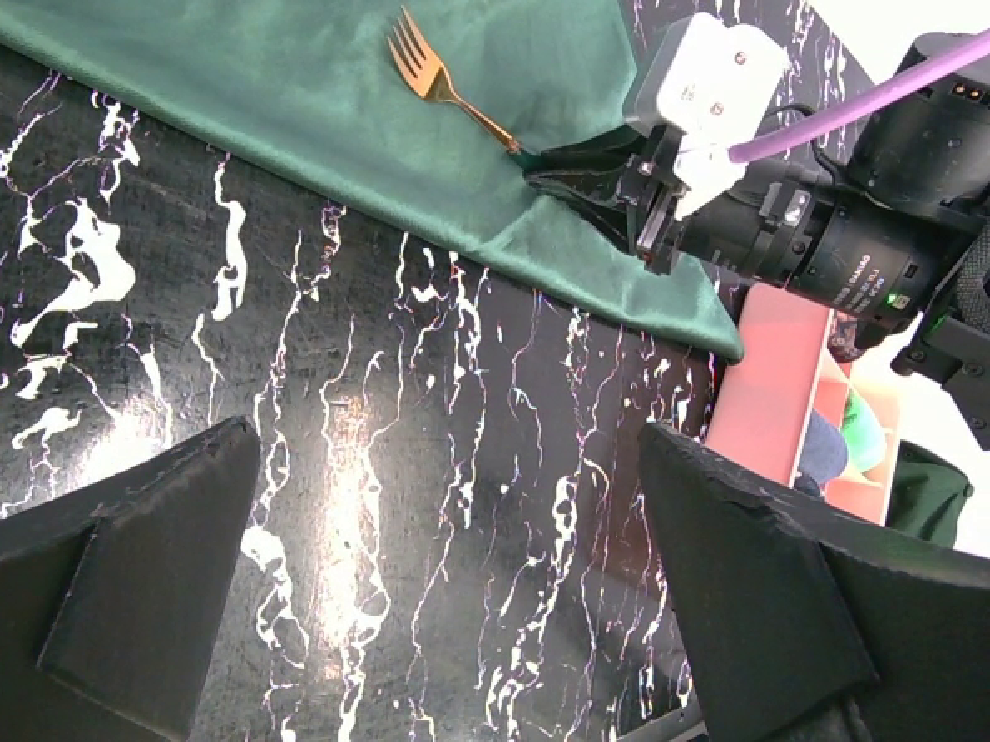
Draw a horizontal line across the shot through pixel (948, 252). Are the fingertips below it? Yes.
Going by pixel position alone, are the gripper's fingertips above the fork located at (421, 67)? No.
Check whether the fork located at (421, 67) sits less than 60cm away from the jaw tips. Yes.
